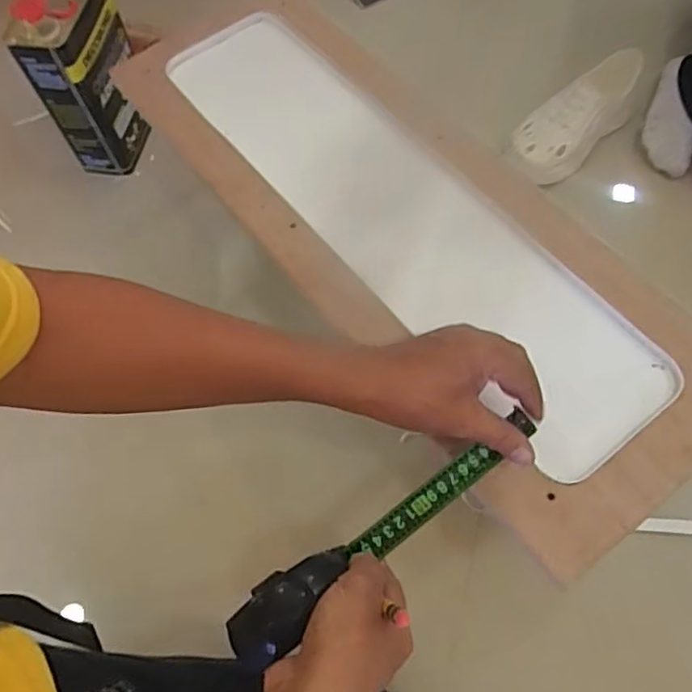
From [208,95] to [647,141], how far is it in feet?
2.125

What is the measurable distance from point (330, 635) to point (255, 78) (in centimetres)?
60.9

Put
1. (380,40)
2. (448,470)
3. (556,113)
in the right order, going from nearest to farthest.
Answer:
1. (448,470)
2. (556,113)
3. (380,40)

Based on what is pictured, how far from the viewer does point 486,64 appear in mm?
1260

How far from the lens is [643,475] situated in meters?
0.463

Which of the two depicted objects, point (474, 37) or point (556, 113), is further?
point (474, 37)

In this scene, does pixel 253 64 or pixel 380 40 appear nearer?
pixel 253 64

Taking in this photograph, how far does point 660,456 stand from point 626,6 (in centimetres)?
111.3

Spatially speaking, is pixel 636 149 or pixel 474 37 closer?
pixel 636 149

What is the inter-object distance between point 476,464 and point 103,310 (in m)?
0.268

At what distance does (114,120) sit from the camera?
2.873 ft

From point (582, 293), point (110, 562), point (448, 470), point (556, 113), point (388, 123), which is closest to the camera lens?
point (448, 470)

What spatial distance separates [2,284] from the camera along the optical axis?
29.1cm

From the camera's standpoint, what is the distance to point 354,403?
1.319 ft

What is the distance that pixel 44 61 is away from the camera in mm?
773

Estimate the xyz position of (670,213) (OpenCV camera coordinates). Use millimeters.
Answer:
(503, -206, 947)

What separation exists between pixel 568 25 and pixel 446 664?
119.9 centimetres

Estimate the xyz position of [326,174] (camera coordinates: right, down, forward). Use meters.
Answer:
(-0.023, -0.195, 0.694)

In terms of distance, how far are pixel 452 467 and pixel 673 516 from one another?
0.418 meters

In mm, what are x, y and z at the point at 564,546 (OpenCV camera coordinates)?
(156, 143, 437)

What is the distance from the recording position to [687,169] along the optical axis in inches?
36.19

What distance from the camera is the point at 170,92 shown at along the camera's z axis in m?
0.668

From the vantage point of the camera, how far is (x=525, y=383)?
0.425 meters
